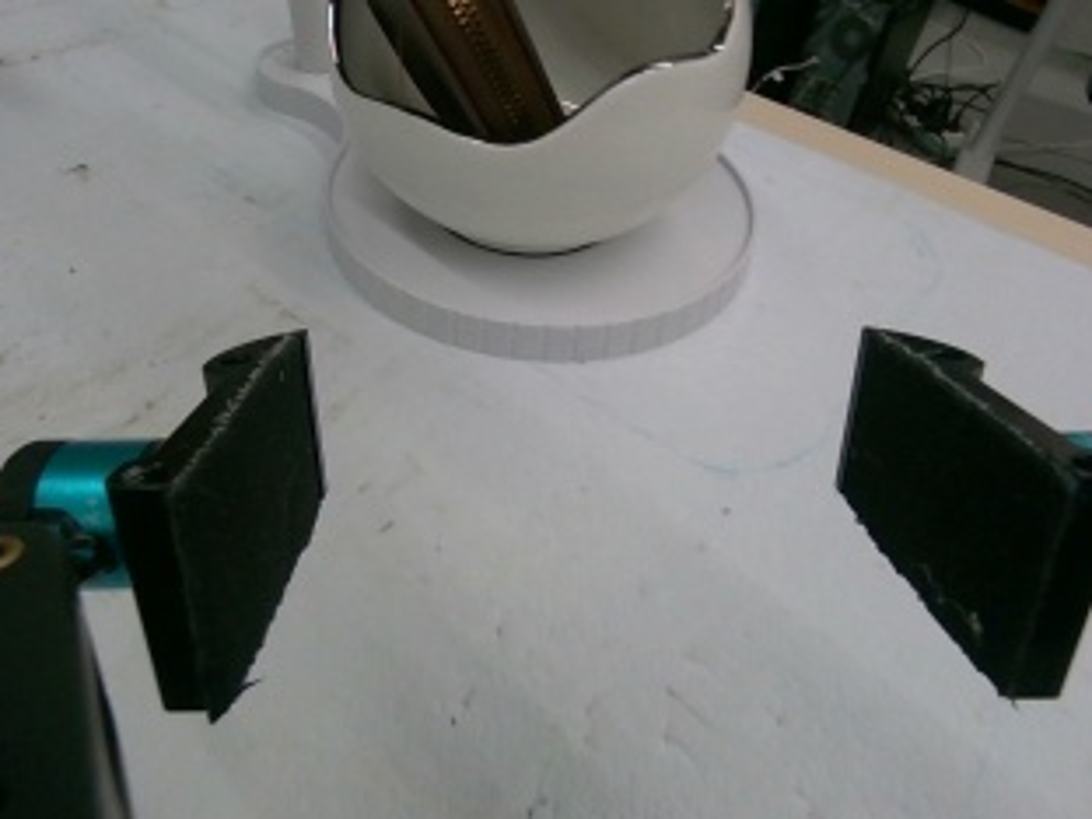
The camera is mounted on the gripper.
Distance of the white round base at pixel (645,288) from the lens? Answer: Approx. 10.3 in
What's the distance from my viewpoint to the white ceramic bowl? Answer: Approx. 8.0 in
